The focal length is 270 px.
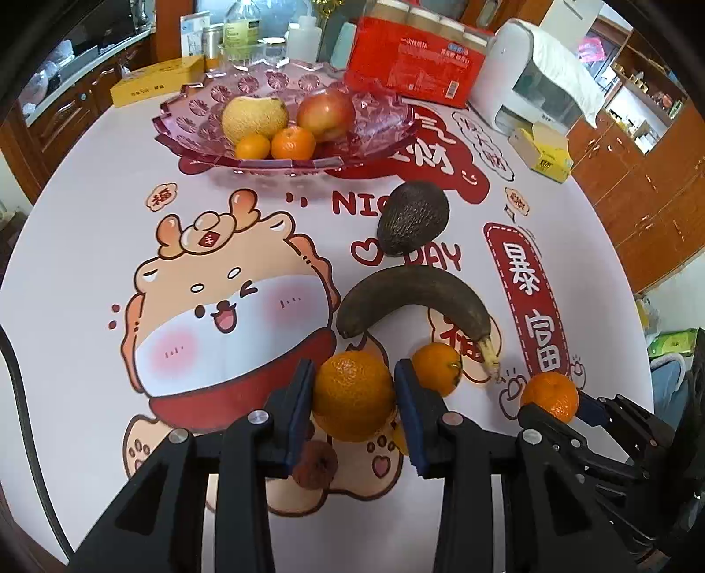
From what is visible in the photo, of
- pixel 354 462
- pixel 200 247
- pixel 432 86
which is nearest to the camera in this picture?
pixel 354 462

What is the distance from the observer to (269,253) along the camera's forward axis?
0.692 feet

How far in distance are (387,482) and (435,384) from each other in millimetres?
79

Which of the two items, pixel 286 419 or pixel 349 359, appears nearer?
pixel 286 419

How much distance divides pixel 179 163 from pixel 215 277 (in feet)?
0.542

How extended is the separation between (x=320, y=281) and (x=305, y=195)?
0.309 feet

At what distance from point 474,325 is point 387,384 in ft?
0.425

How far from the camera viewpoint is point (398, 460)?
167 mm

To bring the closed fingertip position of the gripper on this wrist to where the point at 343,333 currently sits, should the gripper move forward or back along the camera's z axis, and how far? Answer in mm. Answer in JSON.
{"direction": "forward", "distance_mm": 52}

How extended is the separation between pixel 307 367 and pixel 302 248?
13.5 cm

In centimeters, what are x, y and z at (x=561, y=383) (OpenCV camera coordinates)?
(14.5, 5.8, 13.8)

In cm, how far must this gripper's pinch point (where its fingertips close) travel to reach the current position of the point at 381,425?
3.3

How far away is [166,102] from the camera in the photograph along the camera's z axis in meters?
0.177

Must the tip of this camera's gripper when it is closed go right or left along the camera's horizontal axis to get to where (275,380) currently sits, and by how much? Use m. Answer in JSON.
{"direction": "left", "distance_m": 0.051}

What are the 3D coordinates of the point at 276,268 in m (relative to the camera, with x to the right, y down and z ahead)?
(-0.059, -0.024, 0.207)

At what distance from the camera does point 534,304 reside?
0.259 meters

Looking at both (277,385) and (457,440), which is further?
(277,385)

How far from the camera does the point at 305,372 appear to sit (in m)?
0.102

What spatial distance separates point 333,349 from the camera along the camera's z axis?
0.626 ft

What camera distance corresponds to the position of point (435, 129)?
0.373m

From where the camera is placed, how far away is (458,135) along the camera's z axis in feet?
1.269

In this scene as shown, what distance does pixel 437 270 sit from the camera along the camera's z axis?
20.2 centimetres

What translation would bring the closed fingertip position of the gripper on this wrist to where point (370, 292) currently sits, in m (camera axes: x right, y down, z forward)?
(0.014, -0.040, 0.056)

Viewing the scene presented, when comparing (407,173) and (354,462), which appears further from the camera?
(407,173)

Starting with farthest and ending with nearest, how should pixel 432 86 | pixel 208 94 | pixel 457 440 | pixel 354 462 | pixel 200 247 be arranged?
pixel 432 86 > pixel 208 94 > pixel 200 247 > pixel 354 462 > pixel 457 440

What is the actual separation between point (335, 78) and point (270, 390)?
37.9 centimetres

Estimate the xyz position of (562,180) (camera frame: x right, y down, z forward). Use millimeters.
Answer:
(488, -272, 436)
